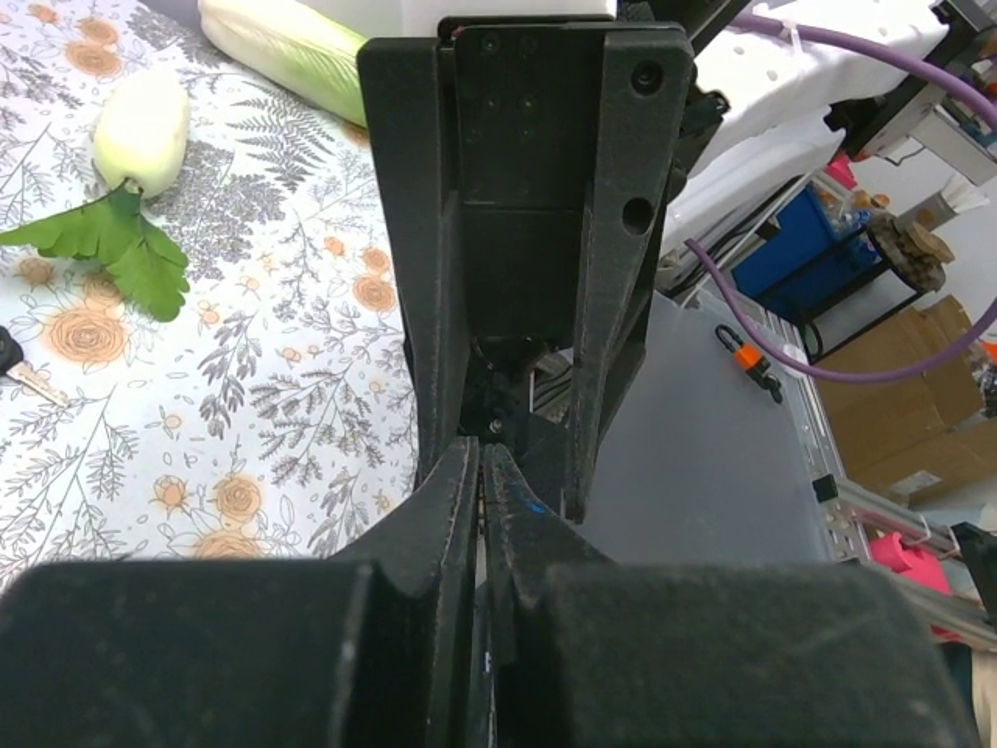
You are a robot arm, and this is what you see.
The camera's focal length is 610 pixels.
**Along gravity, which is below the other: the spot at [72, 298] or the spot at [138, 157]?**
The spot at [72, 298].

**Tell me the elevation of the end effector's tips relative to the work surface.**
~10.5 in.

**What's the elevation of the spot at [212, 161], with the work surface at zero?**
~0.0 in.

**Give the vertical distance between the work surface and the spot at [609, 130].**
~12.7 in.

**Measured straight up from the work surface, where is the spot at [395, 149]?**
~11.3 in.

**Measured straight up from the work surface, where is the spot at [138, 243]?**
~0.7 in.

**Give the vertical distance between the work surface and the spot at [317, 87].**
~1.2 in.

